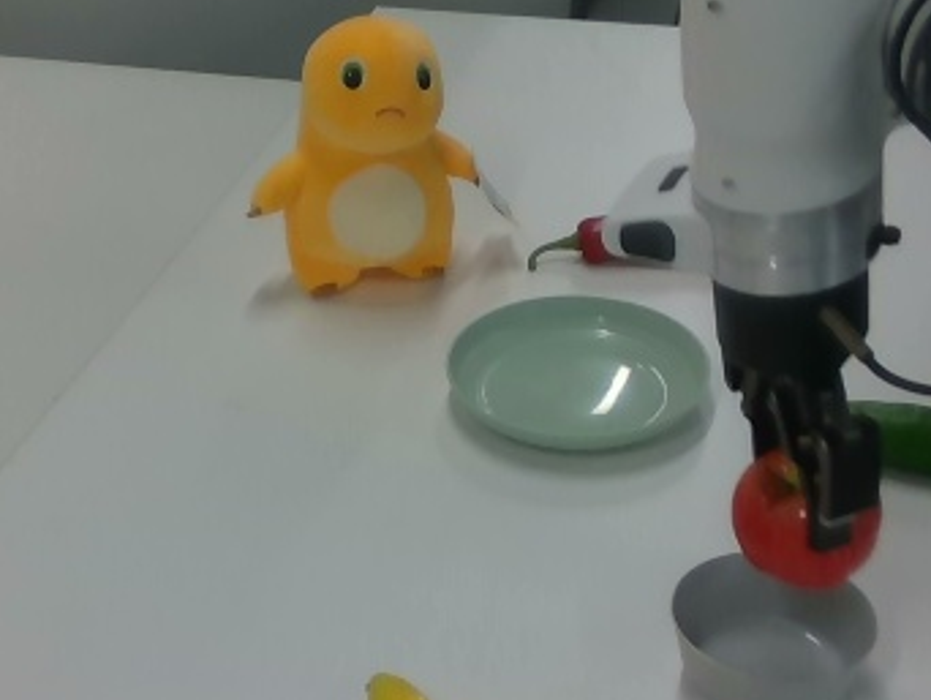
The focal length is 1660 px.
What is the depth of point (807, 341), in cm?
81.5
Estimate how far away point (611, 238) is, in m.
0.839
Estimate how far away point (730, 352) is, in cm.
84.7
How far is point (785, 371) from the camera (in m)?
0.829
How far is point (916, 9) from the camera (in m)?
0.714
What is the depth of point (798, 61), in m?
0.710
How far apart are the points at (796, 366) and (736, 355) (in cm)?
3.1
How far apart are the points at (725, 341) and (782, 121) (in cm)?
14.9
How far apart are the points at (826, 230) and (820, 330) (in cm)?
6.4
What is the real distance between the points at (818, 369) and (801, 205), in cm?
10.3
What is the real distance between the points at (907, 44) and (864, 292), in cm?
13.9
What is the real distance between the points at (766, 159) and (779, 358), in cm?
11.8
